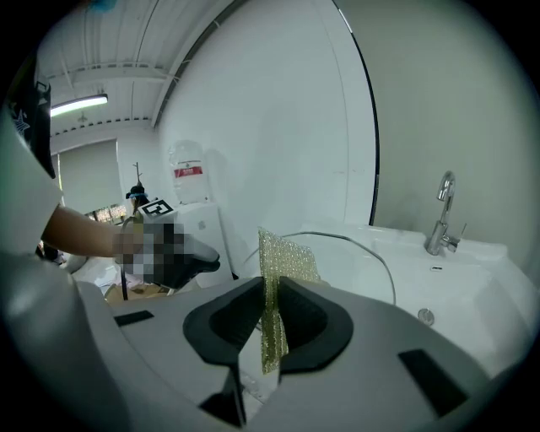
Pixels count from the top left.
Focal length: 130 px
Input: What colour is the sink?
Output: The sink is white.
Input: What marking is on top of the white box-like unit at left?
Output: A black and white square marker pattern
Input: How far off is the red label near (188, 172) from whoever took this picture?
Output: Around 783mm
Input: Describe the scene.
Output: A gripper with black jaws holds a thin, sparkly yellowish cloth or sponge near a white sink with a metal faucet. On the left, a person's arm reaches in, with the hand area partly pixelated. Behind are white walls, a clear water bottle on a white unit, and a ceiling light.
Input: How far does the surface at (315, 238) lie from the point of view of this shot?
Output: Around 374mm
